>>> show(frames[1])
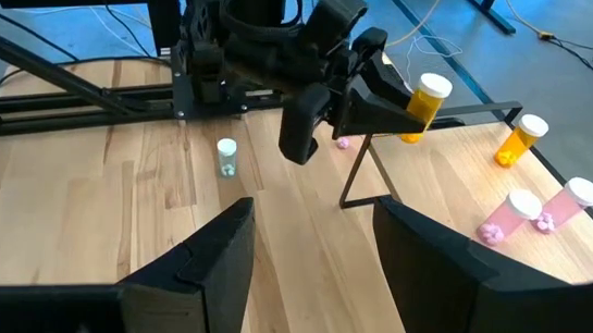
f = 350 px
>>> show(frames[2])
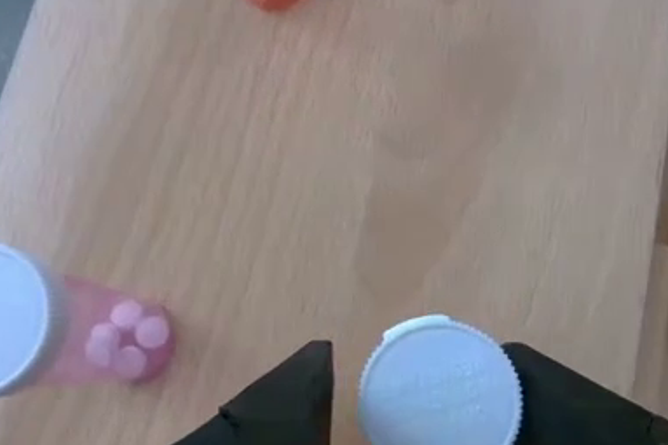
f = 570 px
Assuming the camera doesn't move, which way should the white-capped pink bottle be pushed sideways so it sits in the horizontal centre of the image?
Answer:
right
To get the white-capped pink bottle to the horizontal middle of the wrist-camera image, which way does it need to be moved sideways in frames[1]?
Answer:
left
